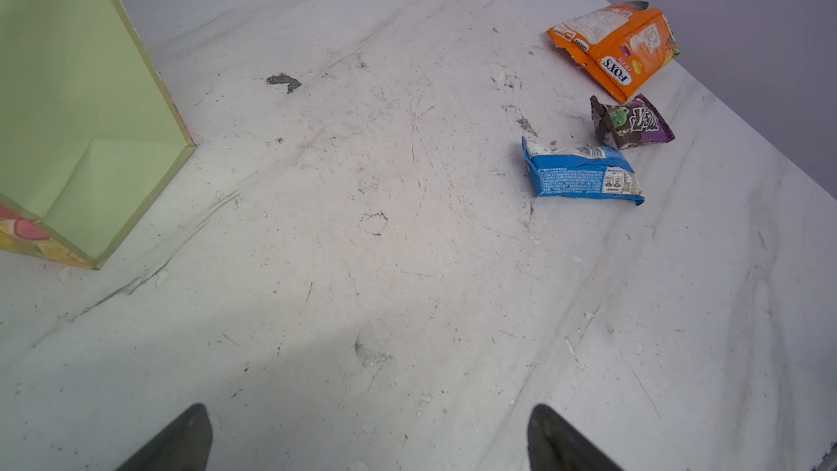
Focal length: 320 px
If you counted objects on each side of the photo's vertical midline, which side's count, left or right, would include the small blue packet at (x=589, y=171)? Right
During a right-to-left gripper sweep in the camera's view, is the small blue packet at (x=589, y=171) reached after or before the gripper's present spot? Before
Would a small rightward step of the gripper, as seen by the wrist camera, shrink its side-to-side gap to the dark bar wrapper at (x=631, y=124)? Yes
Going by the picture, should the dark bar wrapper be shifted left or right to make it less off-centre? Left
